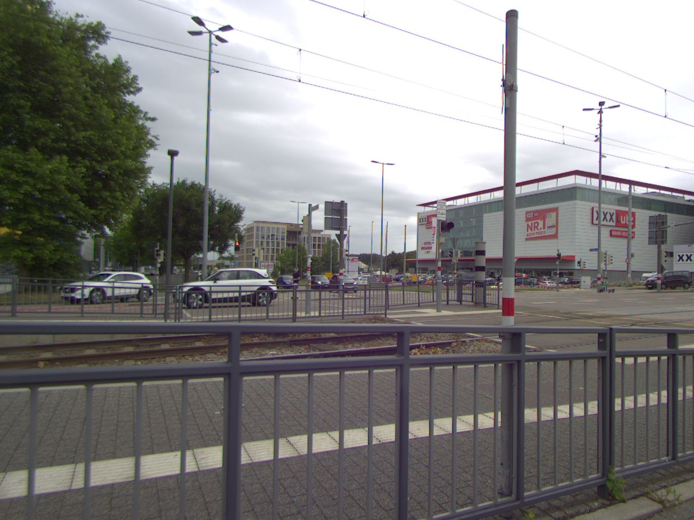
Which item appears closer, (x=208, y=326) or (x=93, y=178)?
(x=208, y=326)

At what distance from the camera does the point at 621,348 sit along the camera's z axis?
7.36 metres

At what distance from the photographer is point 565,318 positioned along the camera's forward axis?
11.9 metres

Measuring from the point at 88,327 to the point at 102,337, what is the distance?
2.86 feet

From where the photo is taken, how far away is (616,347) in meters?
7.63

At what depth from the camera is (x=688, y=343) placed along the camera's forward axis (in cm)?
789

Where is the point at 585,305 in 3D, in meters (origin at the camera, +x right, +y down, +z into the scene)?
(8.99, 1.66, 15.95)

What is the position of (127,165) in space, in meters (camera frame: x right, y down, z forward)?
(-12.99, -5.38, 27.30)

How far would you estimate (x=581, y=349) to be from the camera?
7415 millimetres

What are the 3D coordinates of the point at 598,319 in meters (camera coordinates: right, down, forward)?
(7.01, 1.60, 11.77)

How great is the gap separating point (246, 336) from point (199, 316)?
145 inches

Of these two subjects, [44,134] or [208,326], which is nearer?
[208,326]

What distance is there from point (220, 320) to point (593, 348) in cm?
836

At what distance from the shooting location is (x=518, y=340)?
8.38 m

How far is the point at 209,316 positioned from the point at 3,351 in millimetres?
4940

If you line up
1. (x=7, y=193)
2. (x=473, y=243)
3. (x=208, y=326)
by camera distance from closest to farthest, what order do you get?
(x=208, y=326), (x=473, y=243), (x=7, y=193)

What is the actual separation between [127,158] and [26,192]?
5.31 metres

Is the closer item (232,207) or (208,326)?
(208,326)

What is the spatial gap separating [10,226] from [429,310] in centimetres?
2381

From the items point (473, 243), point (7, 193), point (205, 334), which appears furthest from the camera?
point (7, 193)

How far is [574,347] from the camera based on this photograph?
7629 mm

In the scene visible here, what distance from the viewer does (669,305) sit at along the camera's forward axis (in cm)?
1593

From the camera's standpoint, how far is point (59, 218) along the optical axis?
1063 inches
